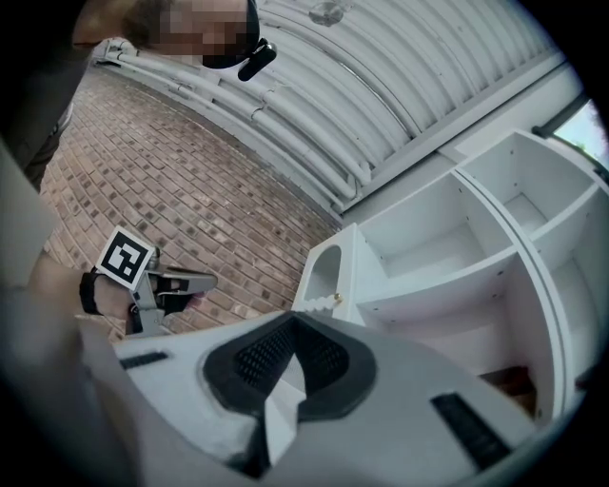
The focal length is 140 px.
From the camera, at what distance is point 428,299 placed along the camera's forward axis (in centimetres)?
25.2

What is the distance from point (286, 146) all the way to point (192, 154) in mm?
651

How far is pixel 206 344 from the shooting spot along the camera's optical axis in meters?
0.06

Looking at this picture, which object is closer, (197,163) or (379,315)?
(379,315)

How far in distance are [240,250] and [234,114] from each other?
1.08 m

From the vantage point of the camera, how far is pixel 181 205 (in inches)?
21.72

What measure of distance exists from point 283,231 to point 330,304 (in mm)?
557

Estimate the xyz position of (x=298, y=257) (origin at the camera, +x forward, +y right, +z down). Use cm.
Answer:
(85.6, -1.2, 8.5)

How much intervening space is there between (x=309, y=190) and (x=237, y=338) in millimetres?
1278

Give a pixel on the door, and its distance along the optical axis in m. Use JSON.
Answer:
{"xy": [320, 303], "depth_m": 0.450}

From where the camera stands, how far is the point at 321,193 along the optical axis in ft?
4.30

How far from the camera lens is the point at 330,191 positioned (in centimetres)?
109.5

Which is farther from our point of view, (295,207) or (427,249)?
(295,207)

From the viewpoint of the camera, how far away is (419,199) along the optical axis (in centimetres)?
39.1

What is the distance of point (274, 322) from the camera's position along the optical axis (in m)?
0.09

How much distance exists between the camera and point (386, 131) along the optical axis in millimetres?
921

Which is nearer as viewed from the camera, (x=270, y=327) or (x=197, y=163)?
(x=270, y=327)

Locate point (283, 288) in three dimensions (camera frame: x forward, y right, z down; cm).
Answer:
(71.5, -8.8, 23.3)
